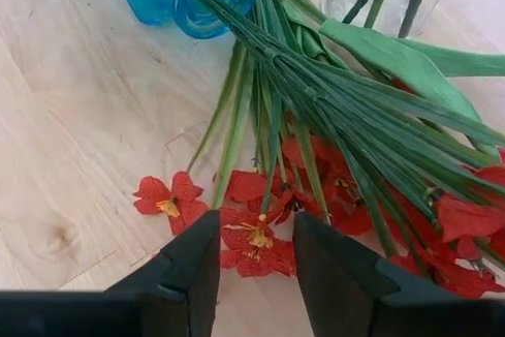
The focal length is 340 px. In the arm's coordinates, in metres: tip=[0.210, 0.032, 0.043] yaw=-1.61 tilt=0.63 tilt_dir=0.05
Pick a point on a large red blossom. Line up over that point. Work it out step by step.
Large red blossom: pixel (177, 203)
Spot straight below the gripper: (256, 232)
Error right in the picture: about -0.039 m
Error up in the picture: about 0.014 m
Picture right, in the arm's axes = (cos(yaw), sin(yaw)) = (cos(-1.61), sin(-1.61)) = (-0.039, -0.999)
Picture up, in the arm's axes = (-sin(yaw), cos(yaw)) = (0.999, -0.039)
Move = error right * picture right + error up * picture up = -0.039 * (-0.039, -0.999) + 0.014 * (0.999, -0.039) = (0.016, 0.038) m
New position = tip + move = (0.210, 0.032) + (0.016, 0.038) = (0.226, 0.070) m
Distance to move = sqrt(0.016^2 + 0.038^2) = 0.041 m
Lined up before the move (within 0.02 m)? 0.041 >= 0.02, so no
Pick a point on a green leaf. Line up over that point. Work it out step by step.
Green leaf: pixel (456, 63)
Spot straight below the gripper: (256, 232)
Error right in the picture: about 0.096 m
Error up in the picture: about 0.077 m
Picture right, in the arm's axes = (cos(yaw), sin(yaw)) = (cos(-1.61), sin(-1.61)) = (-0.039, -0.999)
Picture up, in the arm's axes = (-sin(yaw), cos(yaw)) = (0.999, -0.039)
Move = error right * picture right + error up * picture up = 0.096 * (-0.039, -0.999) + 0.077 * (0.999, -0.039) = (0.073, -0.099) m
New position = tip + move = (0.210, 0.032) + (0.073, -0.099) = (0.283, -0.067) m
Distance to move = sqrt(0.073^2 + (-0.099)^2) = 0.123 m
Lined up before the move (within 0.02 m)? 0.123 >= 0.02, so no
